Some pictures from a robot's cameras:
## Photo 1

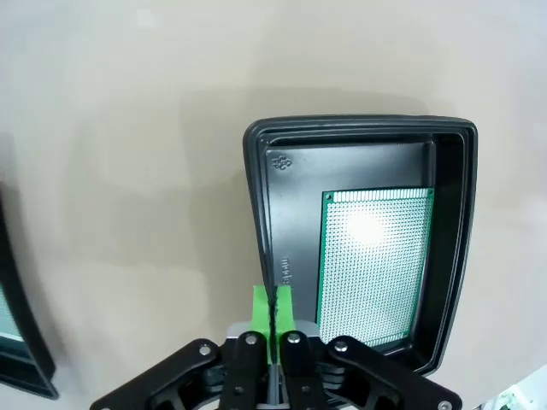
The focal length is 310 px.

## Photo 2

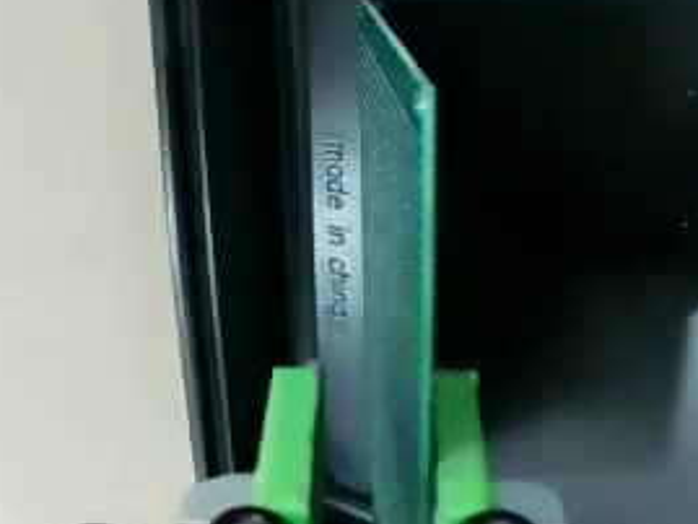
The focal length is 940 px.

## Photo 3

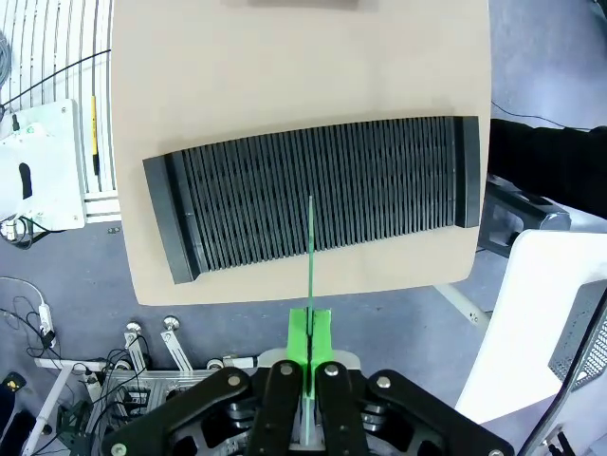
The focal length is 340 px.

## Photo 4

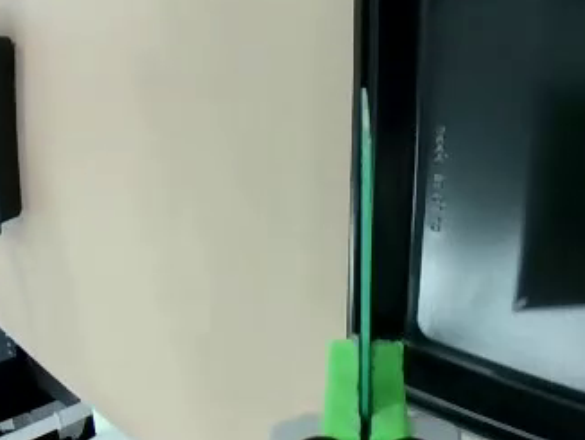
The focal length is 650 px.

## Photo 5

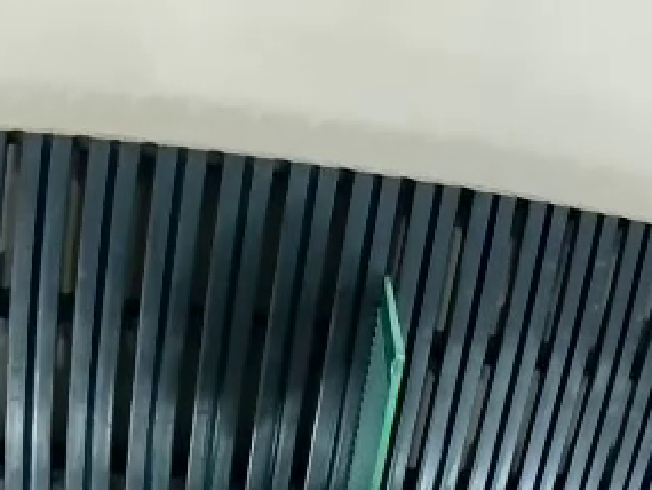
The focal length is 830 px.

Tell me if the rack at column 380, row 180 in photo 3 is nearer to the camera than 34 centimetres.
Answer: no
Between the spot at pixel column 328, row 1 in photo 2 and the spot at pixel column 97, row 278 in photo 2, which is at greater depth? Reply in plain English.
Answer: the spot at pixel column 97, row 278 in photo 2
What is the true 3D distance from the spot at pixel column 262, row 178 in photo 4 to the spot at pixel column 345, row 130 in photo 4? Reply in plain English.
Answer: Somewhere around 6.2 centimetres.
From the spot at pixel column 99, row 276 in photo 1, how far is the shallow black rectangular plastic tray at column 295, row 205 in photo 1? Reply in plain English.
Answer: Around 13.6 centimetres, point to point.
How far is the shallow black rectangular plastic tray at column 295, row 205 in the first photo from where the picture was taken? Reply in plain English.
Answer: 16.2 centimetres.
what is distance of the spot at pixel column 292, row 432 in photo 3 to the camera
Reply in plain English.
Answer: 8.6 centimetres.
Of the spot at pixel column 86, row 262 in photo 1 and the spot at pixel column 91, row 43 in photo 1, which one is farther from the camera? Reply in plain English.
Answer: The spot at pixel column 86, row 262 in photo 1, it's more distant.
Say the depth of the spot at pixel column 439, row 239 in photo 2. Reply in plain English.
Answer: The depth is 19.5 centimetres.
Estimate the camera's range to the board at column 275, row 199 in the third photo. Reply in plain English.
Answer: About 47.7 centimetres from the camera.
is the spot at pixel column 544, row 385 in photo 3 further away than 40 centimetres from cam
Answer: yes
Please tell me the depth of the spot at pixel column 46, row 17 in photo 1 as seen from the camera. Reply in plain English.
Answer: Estimated at 13.3 centimetres.
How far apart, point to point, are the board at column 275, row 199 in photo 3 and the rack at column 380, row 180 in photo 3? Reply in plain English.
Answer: That's roughly 15.7 centimetres.
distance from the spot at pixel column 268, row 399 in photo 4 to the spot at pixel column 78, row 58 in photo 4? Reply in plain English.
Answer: Best guess: 27.8 centimetres.
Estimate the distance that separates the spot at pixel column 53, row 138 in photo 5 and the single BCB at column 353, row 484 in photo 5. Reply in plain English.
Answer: Best guess: 11.9 centimetres.
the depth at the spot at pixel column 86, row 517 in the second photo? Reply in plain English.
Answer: It's about 32.5 centimetres away.
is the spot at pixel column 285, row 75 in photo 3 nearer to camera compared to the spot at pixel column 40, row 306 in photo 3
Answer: yes
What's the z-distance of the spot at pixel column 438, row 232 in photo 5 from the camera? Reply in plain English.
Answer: I'd estimate 21.1 centimetres.
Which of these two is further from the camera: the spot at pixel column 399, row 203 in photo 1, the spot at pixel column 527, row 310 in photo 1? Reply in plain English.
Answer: The spot at pixel column 527, row 310 in photo 1 is deeper.
